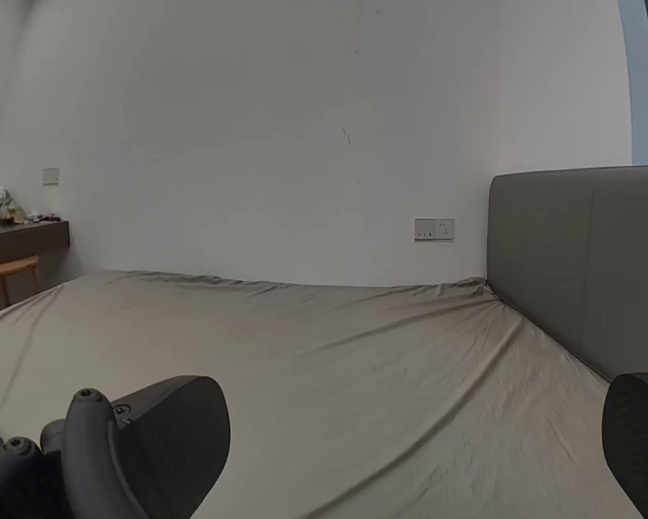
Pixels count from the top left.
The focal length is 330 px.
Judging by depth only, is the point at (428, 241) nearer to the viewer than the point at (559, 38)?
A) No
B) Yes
A) No
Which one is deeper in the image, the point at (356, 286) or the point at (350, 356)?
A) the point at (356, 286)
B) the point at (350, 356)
A) the point at (356, 286)
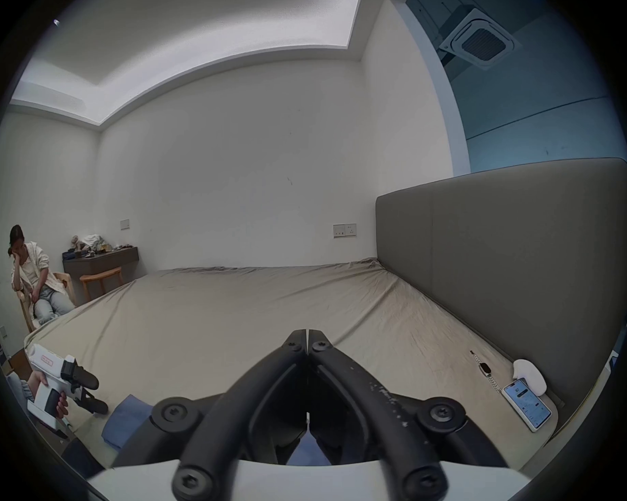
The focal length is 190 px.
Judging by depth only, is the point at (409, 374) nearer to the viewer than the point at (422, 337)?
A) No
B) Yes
B) Yes
